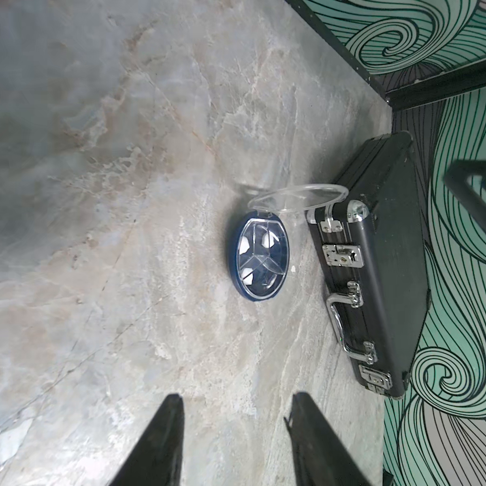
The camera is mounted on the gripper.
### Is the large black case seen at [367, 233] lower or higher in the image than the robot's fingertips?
higher

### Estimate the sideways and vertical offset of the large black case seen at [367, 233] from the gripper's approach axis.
13.5 centimetres to the right, 2.8 centimetres down

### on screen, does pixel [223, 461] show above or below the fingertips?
below

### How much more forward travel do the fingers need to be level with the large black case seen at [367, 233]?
~19.4 centimetres

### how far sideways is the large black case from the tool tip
13.5 centimetres to the right

